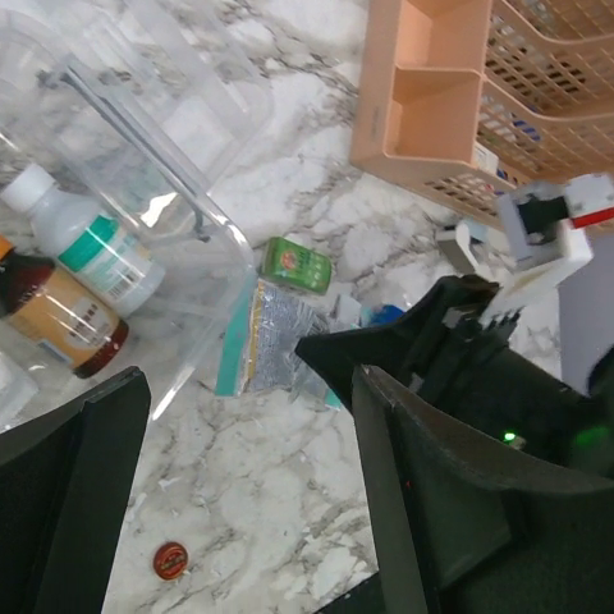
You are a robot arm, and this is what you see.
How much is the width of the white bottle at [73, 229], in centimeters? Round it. 4 centimeters
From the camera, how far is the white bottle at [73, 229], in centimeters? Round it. 28 centimeters
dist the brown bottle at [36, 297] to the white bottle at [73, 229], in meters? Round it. 0.04 meters
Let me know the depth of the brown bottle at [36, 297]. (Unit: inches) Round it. 11 inches
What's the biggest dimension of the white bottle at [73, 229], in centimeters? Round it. 10 centimeters
